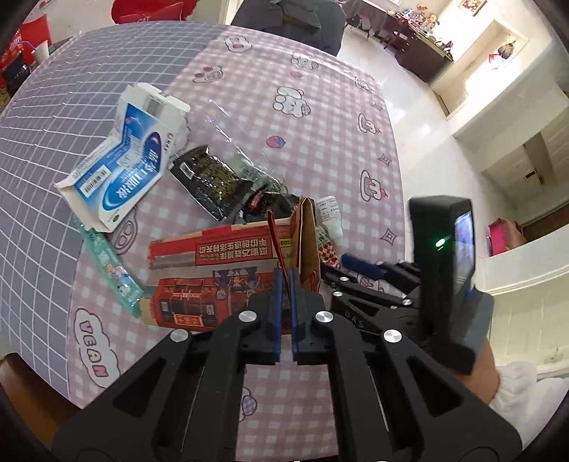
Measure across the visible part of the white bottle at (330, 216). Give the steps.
Real size ~ 6.1 cm
Opposite edges: (324, 197), (340, 244)
Size in pixels = sqrt((340 - 324)**2 + (244 - 197)**2) = 50 px
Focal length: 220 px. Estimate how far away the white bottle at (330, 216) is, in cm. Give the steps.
Depth = focal length * real size / size in pixels = 220 * 6.1 / 50 = 26.8 cm
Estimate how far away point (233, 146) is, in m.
0.28
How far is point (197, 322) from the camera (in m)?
0.14
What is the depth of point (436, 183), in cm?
160.3
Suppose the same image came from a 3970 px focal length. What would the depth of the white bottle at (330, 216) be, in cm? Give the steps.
Depth = focal length * real size / size in pixels = 3970 * 6.1 / 50 = 484.3 cm
